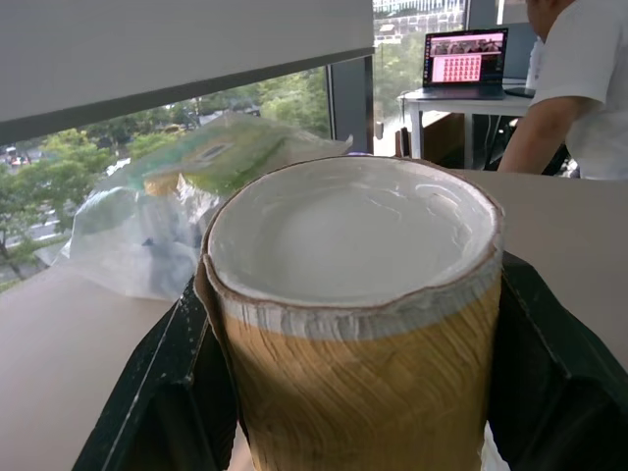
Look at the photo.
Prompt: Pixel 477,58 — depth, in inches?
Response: approximately 50.9 inches

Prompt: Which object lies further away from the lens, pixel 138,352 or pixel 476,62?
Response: pixel 476,62

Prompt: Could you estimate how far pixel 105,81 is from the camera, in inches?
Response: approximately 22.1 inches

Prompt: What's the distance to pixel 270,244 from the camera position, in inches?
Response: approximately 2.9 inches

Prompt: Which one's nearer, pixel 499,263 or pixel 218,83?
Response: pixel 499,263

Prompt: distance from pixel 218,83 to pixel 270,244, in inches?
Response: approximately 29.3 inches

